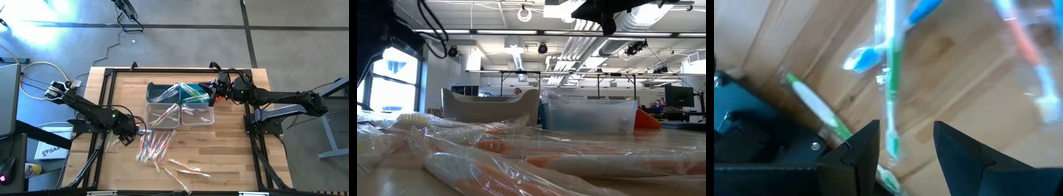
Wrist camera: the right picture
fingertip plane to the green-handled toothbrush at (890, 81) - 63 mm
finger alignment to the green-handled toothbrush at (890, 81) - 9 mm left, 14 mm up
